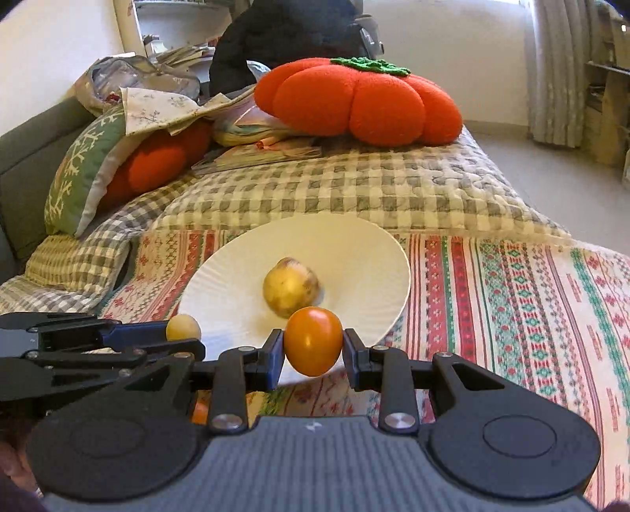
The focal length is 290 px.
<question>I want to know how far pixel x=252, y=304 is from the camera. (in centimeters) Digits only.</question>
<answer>29.0</answer>
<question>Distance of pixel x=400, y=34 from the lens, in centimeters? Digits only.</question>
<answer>148.1</answer>
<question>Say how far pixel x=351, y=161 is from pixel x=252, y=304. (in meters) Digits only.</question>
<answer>0.242</answer>
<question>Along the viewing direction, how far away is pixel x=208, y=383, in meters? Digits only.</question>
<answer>0.084</answer>
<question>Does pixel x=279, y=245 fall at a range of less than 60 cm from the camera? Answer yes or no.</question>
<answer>yes</answer>
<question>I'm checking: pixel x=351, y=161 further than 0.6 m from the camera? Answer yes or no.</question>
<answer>no</answer>
